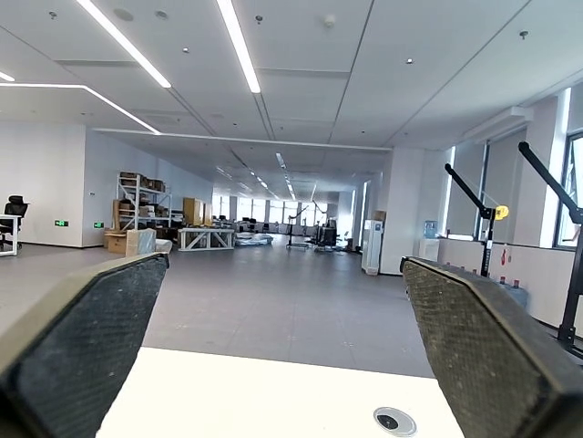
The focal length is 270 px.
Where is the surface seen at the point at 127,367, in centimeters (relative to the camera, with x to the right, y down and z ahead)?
(-4.9, 3.8, 8.3)

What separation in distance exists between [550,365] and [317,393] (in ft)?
1.464

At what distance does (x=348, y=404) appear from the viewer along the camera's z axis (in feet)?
1.372

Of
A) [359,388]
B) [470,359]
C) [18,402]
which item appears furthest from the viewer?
[359,388]

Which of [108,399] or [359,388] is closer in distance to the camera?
[108,399]

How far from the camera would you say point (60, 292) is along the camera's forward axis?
0.061 m

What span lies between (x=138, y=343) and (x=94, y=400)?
0.070ft

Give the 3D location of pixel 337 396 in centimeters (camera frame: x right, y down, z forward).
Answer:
(7.3, 24.7, 43.6)

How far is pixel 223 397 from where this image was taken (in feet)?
1.356

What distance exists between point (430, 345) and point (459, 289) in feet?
0.079

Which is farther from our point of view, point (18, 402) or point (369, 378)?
point (369, 378)

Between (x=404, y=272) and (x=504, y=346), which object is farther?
(x=404, y=272)

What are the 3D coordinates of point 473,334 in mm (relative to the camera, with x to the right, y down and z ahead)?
(43, 22, 66)

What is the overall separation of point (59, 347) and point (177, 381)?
17.94 inches

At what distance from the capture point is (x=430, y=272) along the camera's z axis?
3.26 inches

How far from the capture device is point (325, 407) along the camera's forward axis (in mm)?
407

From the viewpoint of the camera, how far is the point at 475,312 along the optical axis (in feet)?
0.211

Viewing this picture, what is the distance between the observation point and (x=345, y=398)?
43.3 cm

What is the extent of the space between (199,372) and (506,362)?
50.2 centimetres

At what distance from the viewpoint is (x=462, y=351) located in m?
0.070

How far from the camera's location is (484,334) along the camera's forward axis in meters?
0.062

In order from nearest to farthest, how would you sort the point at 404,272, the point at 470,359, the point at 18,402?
the point at 18,402, the point at 470,359, the point at 404,272

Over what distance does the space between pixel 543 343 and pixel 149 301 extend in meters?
0.103
